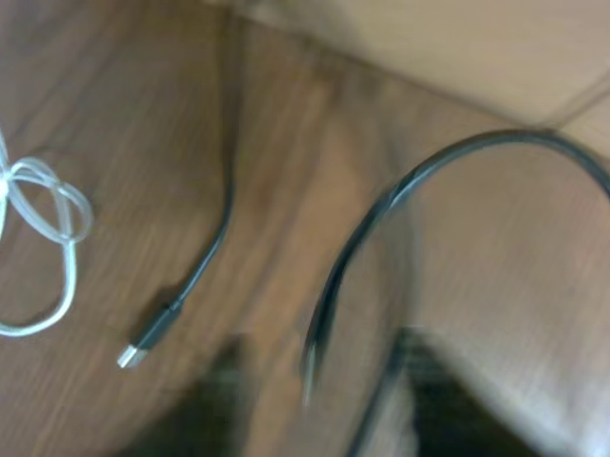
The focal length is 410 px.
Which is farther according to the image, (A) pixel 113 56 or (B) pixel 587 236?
(A) pixel 113 56

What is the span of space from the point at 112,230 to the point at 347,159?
147 mm

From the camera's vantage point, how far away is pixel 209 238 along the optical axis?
0.792 feet

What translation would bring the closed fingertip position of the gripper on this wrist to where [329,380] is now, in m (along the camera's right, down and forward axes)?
(0.011, 0.048, 0.129)

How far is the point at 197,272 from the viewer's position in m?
0.240

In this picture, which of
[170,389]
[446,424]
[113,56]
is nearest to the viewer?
[446,424]

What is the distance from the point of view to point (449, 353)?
0.215 metres

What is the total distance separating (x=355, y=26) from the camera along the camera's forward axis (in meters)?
0.217

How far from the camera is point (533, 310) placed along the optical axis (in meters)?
0.212

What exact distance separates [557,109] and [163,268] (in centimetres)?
22.9

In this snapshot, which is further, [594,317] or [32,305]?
[32,305]

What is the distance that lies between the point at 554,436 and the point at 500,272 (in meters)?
0.086

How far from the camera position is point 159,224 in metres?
0.247

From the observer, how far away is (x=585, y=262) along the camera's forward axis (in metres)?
0.211

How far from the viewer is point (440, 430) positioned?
0.064 metres

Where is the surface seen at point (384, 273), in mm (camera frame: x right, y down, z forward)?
(44, 25, 226)

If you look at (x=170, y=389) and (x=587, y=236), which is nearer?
(x=587, y=236)

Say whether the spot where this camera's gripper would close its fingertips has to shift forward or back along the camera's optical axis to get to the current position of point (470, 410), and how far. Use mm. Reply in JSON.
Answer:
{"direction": "back", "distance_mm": 34}

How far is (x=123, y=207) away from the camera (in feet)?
0.826

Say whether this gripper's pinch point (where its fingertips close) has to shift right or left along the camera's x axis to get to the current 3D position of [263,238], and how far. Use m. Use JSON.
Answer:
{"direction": "left", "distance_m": 0.026}

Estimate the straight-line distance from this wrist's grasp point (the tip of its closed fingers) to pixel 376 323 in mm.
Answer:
135

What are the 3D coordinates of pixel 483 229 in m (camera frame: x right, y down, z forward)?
(0.097, 0.000, 0.220)

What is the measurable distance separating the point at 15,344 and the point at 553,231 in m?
0.316

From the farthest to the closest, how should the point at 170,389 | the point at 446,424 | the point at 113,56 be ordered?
the point at 113,56 > the point at 170,389 > the point at 446,424

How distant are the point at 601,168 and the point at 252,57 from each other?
20.7 cm

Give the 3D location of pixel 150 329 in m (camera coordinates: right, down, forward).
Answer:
(-0.089, 0.058, 0.239)

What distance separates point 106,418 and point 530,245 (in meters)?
0.256
